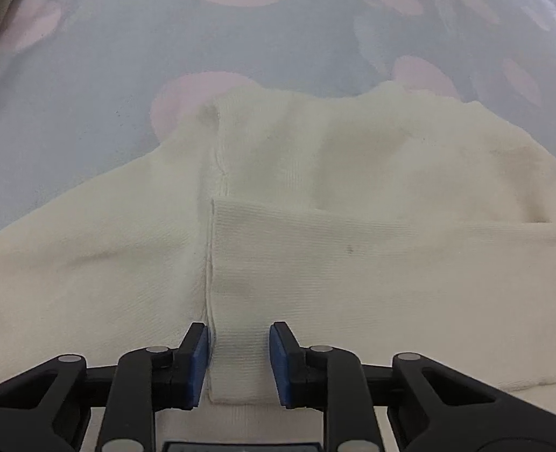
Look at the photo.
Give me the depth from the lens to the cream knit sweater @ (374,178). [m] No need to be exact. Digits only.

0.22

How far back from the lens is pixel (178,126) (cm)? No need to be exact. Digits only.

21

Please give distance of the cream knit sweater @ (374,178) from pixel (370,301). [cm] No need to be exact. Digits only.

7

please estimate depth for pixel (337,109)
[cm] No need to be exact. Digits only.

23

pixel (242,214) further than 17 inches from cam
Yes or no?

no

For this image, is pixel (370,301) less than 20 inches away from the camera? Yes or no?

yes

